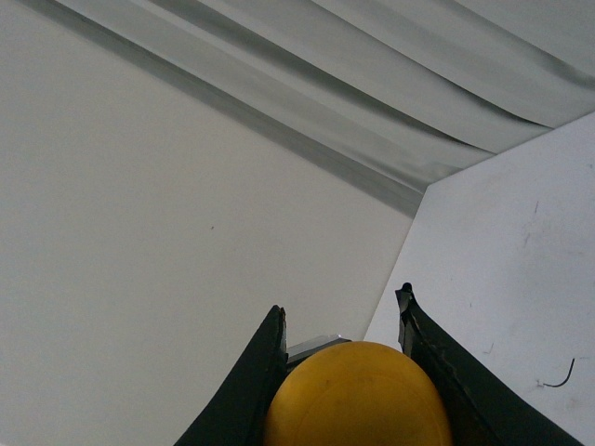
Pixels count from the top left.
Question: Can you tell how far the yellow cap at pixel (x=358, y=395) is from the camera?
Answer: 67 mm

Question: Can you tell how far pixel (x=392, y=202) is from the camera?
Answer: 896 mm

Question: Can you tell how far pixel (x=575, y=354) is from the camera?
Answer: 370 mm

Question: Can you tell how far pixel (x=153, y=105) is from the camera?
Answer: 800 mm

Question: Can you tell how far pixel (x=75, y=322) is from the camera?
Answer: 751 mm

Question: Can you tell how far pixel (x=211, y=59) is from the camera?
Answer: 697 mm

